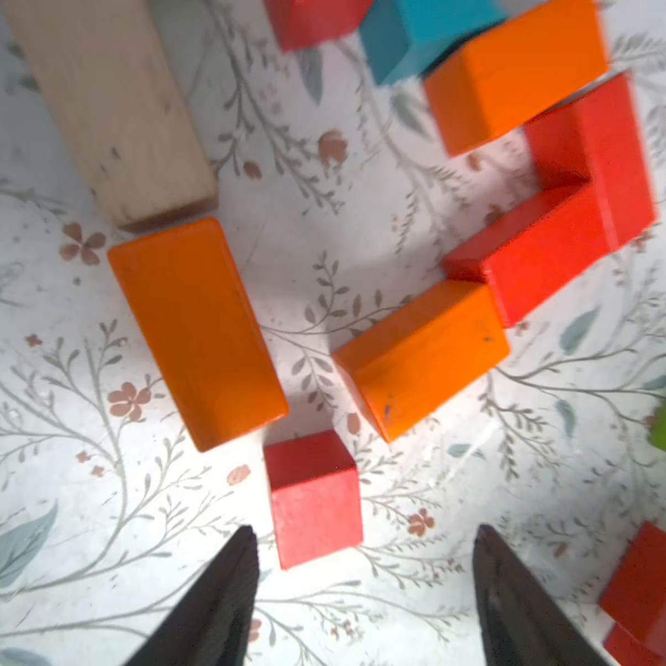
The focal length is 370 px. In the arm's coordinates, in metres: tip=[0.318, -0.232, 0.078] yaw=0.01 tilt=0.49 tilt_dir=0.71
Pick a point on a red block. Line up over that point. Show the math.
Red block: at (313, 473)
Spot straight below the gripper: (325, 477)
Error right in the picture ≈ -0.004 m
Error up in the picture ≈ 0.001 m
Picture right, in the arm's axes = (cos(yaw), sin(yaw)) = (cos(0.01), sin(0.01)) = (1.000, 0.010)
Picture up, in the arm's axes = (-sin(yaw), cos(yaw)) = (-0.010, 1.000)
Move = error right * picture right + error up * picture up = -0.004 * (1.000, 0.010) + 0.001 * (-0.010, 1.000) = (-0.004, 0.001) m
Goal = tip + move = (0.318, -0.232) + (-0.004, 0.001) = (0.314, -0.231) m
Distance to move = sqrt((-0.004)^2 + 0.001^2) = 0.004 m
Lined up before the move (within 0.02 m)? 0.004 < 0.02, so yes
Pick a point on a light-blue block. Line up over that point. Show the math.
Light-blue block: at (409, 31)
Spot straight below the gripper: (325, 477)
Error right in the picture ≈ 0.027 m
Error up in the picture ≈ 0.131 m
Picture right, in the arm's axes = (cos(yaw), sin(yaw)) = (cos(0.01), sin(0.01)) = (1.000, 0.010)
Picture up, in the arm's axes = (-sin(yaw), cos(yaw)) = (-0.010, 1.000)
Move = error right * picture right + error up * picture up = 0.027 * (1.000, 0.010) + 0.131 * (-0.010, 1.000) = (0.026, 0.131) m
Goal = tip + move = (0.318, -0.232) + (0.026, 0.131) = (0.344, -0.101) m
Distance to move = sqrt(0.026^2 + 0.131^2) = 0.134 m
Lined up before the move (within 0.02 m)? 0.134 >= 0.02, so no
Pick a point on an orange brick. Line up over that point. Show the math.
Orange brick: at (176, 271)
Spot straight below the gripper: (325, 477)
Error right in the picture ≈ -0.040 m
Error up in the picture ≈ 0.064 m
Picture right, in the arm's axes = (cos(yaw), sin(yaw)) = (cos(0.01), sin(0.01)) = (1.000, 0.010)
Picture up, in the arm's axes = (-sin(yaw), cos(yaw)) = (-0.010, 1.000)
Move = error right * picture right + error up * picture up = -0.040 * (1.000, 0.010) + 0.064 * (-0.010, 1.000) = (-0.041, 0.064) m
Goal = tip + move = (0.318, -0.232) + (-0.041, 0.064) = (0.277, -0.168) m
Distance to move = sqrt((-0.041)^2 + 0.064^2) = 0.076 m
Lined up before the move (within 0.02 m)? 0.076 >= 0.02, so no
